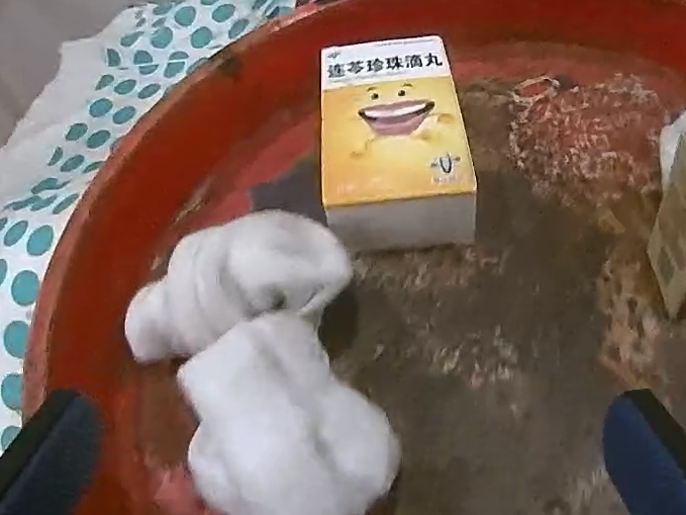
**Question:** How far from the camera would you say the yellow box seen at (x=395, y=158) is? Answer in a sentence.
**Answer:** From the lens, the yellow box seen at (x=395, y=158) is about 21.0 cm away.

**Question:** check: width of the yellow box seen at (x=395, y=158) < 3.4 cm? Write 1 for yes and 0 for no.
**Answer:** 0

